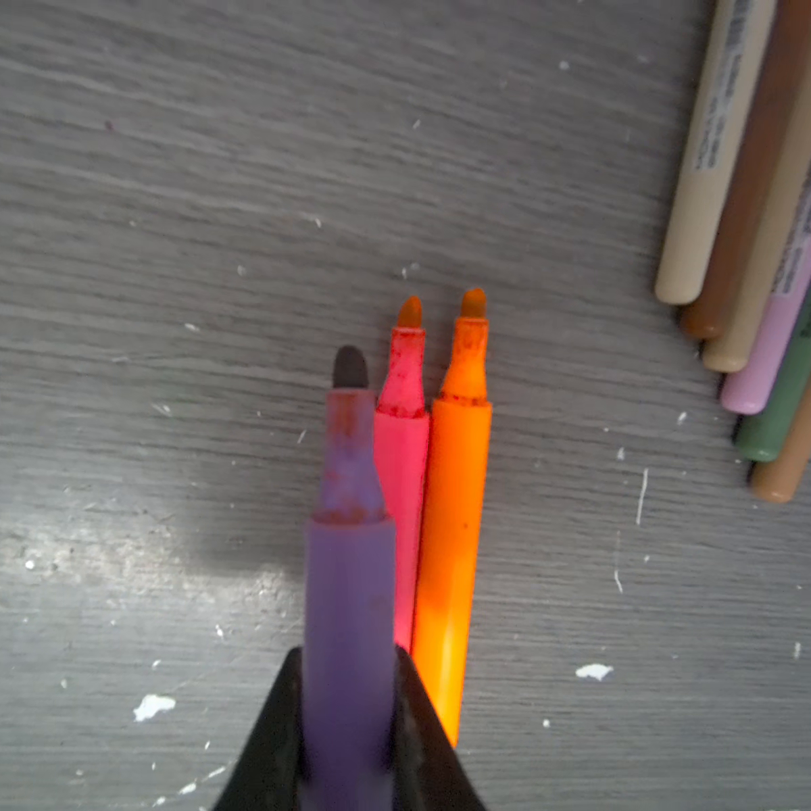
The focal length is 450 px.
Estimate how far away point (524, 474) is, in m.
0.129
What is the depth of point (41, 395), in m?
0.106
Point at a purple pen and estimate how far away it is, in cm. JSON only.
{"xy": [336, 750], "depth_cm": 7.0}
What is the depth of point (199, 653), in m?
0.124
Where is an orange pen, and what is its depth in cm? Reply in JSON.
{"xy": [462, 409], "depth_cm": 10.8}
